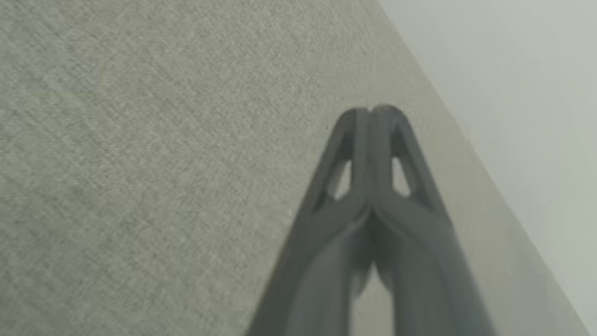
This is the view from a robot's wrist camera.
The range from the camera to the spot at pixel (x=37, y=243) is 16.9 cm.
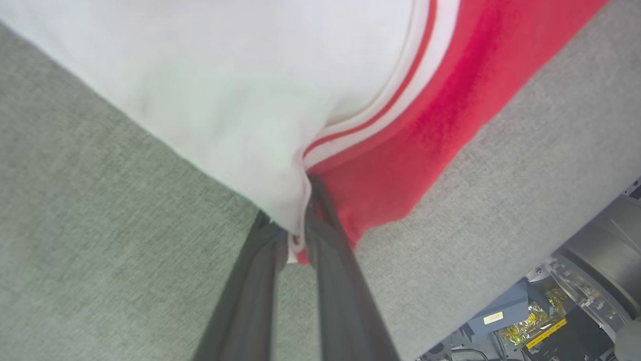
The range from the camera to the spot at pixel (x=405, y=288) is 14.3 cm.
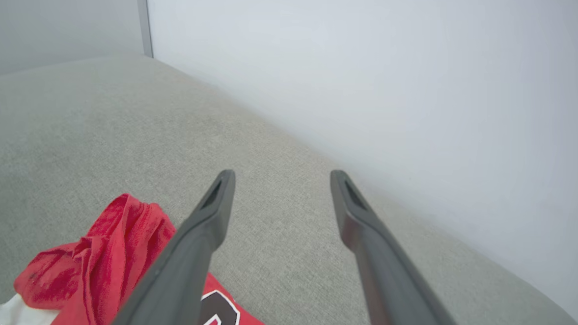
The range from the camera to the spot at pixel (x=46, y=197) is 26.8 cm.
